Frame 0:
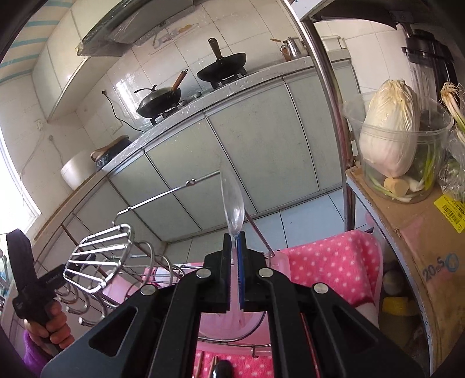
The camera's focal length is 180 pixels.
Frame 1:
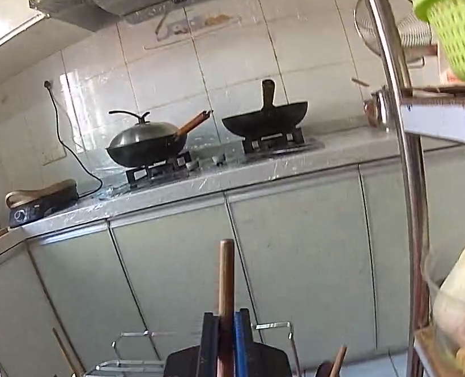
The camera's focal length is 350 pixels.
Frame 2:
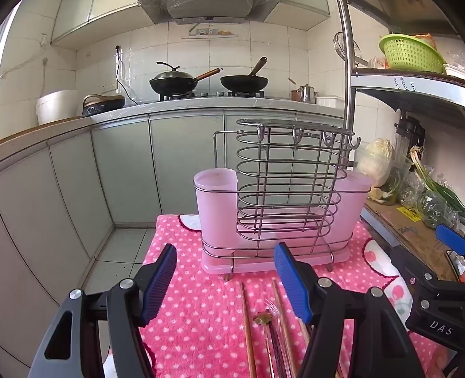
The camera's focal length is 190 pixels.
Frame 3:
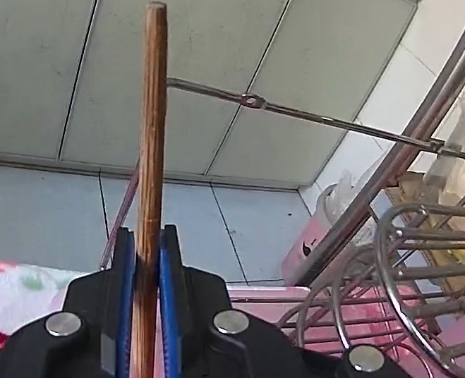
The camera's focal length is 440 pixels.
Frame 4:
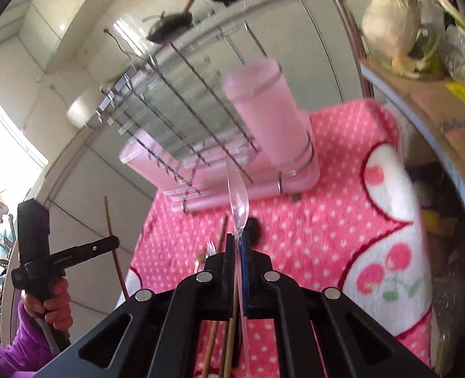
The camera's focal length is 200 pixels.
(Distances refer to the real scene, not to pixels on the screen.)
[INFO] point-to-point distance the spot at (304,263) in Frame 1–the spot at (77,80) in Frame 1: 1359 mm
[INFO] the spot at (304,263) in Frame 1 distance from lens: 1023 mm
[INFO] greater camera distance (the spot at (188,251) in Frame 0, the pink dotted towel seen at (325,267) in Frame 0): the spot at (188,251) in Frame 0
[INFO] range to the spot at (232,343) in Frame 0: 173 mm
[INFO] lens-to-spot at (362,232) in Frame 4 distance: 177 mm
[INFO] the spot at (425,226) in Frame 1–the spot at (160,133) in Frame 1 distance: 957 mm
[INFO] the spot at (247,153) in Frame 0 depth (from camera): 864 mm
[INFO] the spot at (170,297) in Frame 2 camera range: 246 mm
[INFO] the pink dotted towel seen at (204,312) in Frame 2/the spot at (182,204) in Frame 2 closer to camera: the pink dotted towel seen at (204,312) in Frame 2
